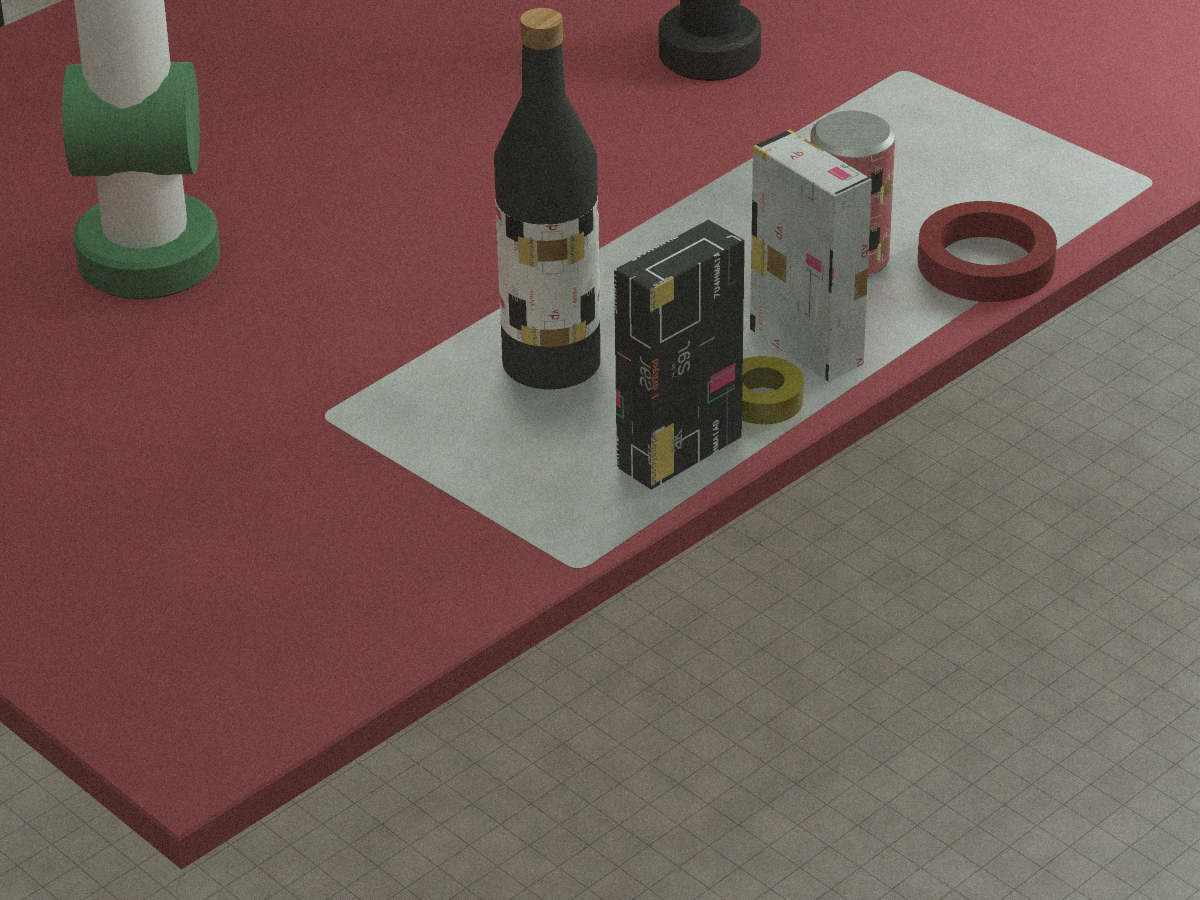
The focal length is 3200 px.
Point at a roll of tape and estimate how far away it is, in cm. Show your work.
Location: (982, 276)
Edge pixels: (918, 251), (1055, 251)
Apparent size = 1055 - 918 = 137 px
Actual size ≈ 10.8 cm
Distance = focal length * actual size / apparent size = 3200 * 10.8 / 137 = 252.3 cm
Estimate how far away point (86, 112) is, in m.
2.46
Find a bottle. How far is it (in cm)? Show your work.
Location: (547, 223)
Edge pixels: (496, 200), (597, 197)
Apparent size = sqrt((597 - 496)^2 + (200 - 197)^2) = 101 px
Actual size ≈ 7.4 cm
Distance = focal length * actual size / apparent size = 3200 * 7.4 / 101 = 234.5 cm
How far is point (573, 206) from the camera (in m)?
2.34
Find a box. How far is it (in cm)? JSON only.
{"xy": [679, 353], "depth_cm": 228.3}
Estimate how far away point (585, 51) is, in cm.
284.0
